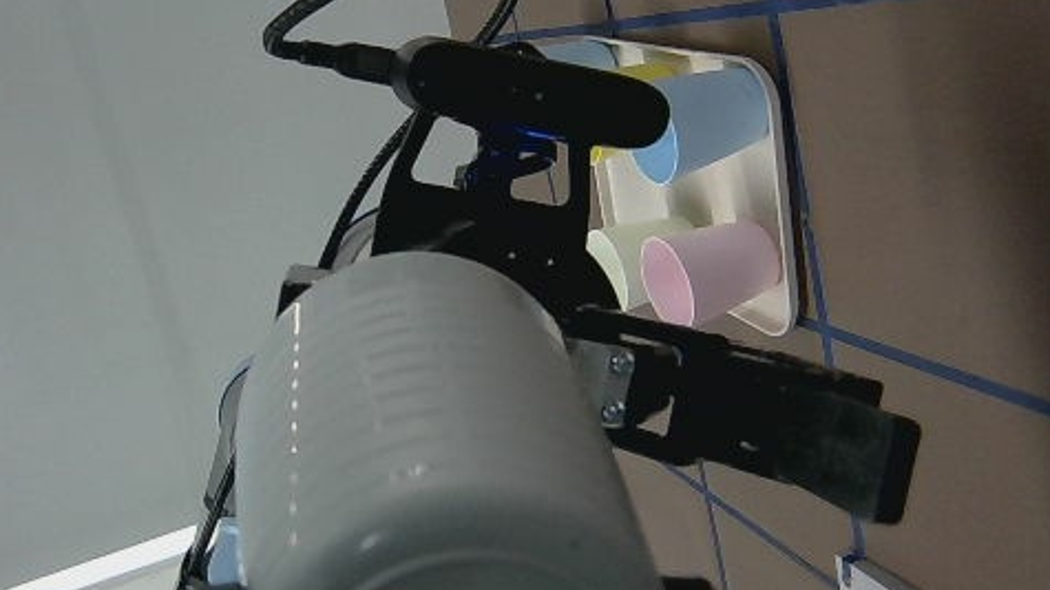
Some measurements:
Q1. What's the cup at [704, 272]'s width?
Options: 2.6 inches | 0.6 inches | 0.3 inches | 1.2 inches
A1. 2.6 inches

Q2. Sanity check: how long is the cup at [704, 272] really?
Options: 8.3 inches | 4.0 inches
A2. 4.0 inches

